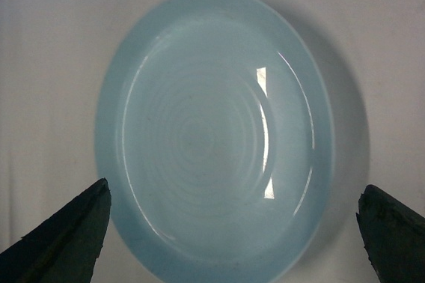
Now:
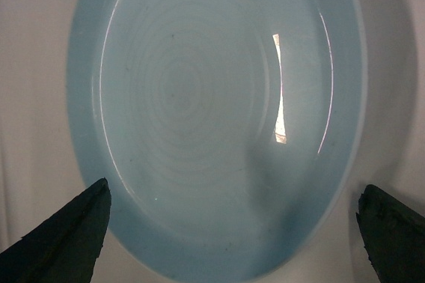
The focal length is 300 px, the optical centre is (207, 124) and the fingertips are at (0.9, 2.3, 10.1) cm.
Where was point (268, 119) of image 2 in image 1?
[267, 167]
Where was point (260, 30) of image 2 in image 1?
[260, 100]
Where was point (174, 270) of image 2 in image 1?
out of view
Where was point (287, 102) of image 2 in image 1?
[281, 155]
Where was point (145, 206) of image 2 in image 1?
[163, 233]
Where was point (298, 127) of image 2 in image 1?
[289, 173]
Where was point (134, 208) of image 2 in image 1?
[153, 235]
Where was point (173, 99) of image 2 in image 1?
[190, 146]
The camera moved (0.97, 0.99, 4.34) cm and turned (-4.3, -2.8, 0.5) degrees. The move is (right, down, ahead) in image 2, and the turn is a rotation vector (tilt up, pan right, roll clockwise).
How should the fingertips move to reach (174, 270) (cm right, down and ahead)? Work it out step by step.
In image 1: out of view, so can't triangulate
Estimated depth ≈ 14.6 cm
Right of the camera = (x − centre x) × depth ÷ focal length = (174 − 207) × 14.6 ÷ 300 = -1.6 cm
Down from the camera = (y − centre y) × depth ÷ focal length = (270 − 124) × 14.6 ÷ 300 = 7.1 cm
Offset = (right, down, depth) − fingertips = (-1.6, 7.1, 14.6) − (0.9, 2.3, 10.1) = (-2.5, 4.8, 4.5) cm
Between the fingers? no
